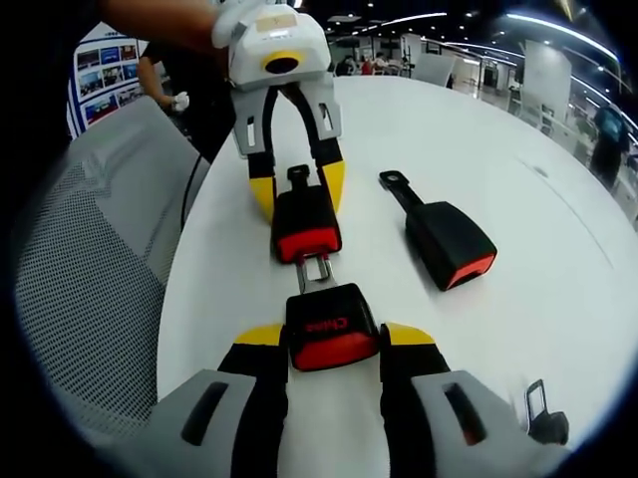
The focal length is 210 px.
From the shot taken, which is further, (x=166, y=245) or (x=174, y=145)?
(x=174, y=145)

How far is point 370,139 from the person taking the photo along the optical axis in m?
0.33

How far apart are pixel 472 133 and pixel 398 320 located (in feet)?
1.53

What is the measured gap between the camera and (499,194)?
0.20 m

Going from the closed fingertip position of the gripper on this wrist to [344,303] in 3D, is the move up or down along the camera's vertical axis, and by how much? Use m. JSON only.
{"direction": "up", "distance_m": 0.021}

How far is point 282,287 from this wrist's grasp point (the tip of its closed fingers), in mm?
51

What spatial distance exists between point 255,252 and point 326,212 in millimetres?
73

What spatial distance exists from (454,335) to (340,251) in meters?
0.11

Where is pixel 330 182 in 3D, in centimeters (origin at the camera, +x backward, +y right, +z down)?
(-19.5, 0.5, -4.9)

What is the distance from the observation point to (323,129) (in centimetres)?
17.4

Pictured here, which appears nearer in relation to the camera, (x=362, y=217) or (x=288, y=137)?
(x=362, y=217)

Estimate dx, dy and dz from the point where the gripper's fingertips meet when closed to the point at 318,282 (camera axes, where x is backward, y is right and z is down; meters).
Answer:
(-0.029, -0.009, -0.026)

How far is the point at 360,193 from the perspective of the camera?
22.4 cm

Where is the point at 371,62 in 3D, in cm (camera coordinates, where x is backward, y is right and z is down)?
(-438.0, 130.7, -486.1)

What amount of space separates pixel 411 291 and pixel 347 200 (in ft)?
0.38

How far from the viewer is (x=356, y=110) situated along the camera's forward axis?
482mm

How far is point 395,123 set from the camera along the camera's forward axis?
0.39 m

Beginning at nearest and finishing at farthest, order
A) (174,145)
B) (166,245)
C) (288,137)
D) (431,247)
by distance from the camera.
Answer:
(431,247) → (166,245) → (174,145) → (288,137)

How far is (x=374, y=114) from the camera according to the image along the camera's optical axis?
0.44 meters

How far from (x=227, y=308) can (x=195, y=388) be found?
103mm

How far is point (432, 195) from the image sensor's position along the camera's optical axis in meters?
0.21

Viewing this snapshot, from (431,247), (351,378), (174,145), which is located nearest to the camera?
(351,378)

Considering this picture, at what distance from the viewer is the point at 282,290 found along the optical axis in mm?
153

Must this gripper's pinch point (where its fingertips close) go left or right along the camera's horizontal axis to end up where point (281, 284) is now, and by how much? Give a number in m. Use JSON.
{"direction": "left", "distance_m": 0.037}

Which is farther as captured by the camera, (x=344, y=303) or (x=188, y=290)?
(x=188, y=290)

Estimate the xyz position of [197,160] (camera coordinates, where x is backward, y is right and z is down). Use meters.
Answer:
(-0.318, -0.232, -0.134)

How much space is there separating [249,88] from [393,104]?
545mm
